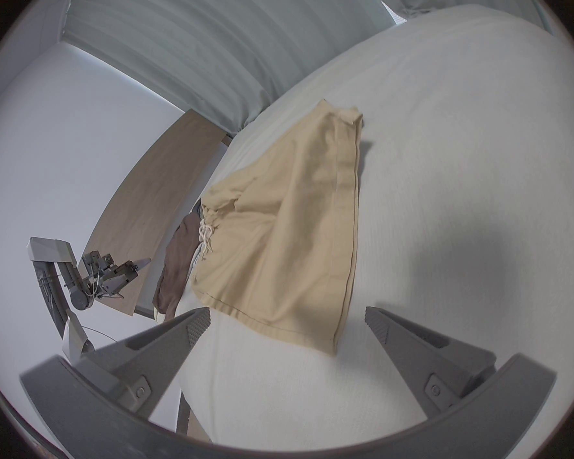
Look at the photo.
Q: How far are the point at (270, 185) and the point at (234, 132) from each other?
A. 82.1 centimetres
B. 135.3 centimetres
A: B
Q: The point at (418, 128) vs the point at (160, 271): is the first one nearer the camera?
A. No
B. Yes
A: B
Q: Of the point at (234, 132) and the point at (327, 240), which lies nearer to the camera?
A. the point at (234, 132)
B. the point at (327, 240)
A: B
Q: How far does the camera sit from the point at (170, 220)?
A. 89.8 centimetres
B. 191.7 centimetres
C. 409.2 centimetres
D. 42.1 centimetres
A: A
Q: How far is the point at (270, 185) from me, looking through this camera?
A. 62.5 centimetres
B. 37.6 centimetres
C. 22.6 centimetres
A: C
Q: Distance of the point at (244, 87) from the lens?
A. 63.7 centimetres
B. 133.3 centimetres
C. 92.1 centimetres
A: C
